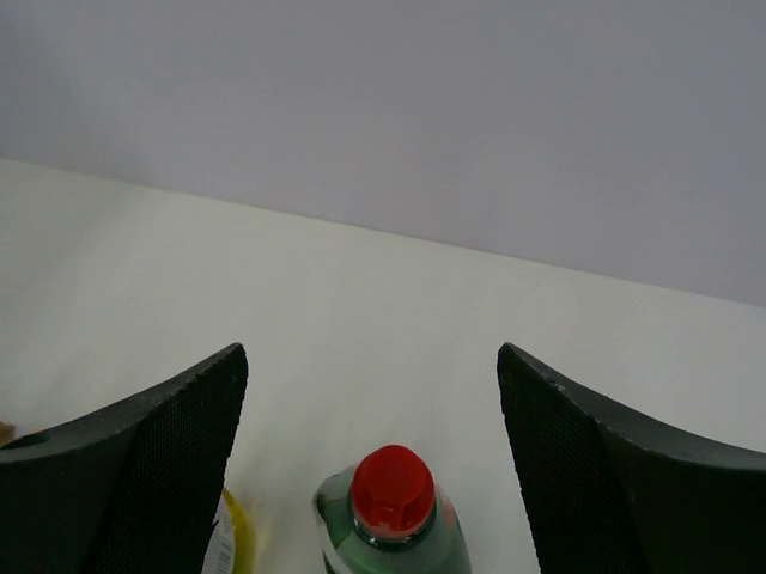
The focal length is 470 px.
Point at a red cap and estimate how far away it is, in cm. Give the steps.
Position in the image: (391, 487)
Edge pixels: (361, 462), (423, 524)
Apparent size = √((423 - 361)² + (524 - 462)²) = 88 px
Real size ≈ 3.1 cm
Depth = focal length × real size / apparent size = 470 × 3.1 / 88 = 16.6 cm
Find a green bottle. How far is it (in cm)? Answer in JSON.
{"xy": [387, 520], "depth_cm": 16.0}
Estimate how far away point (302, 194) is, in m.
0.53
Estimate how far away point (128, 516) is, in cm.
7.9
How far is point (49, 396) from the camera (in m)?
0.41
